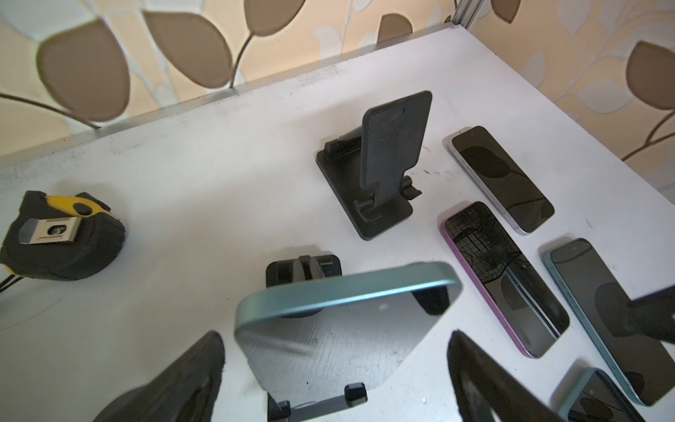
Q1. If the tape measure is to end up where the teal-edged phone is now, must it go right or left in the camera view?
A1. right

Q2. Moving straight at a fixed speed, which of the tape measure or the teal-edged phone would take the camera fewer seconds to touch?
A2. the teal-edged phone

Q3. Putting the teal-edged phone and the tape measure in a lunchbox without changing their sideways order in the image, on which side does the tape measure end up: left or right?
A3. left

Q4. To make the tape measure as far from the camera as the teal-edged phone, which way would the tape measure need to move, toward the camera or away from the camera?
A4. toward the camera

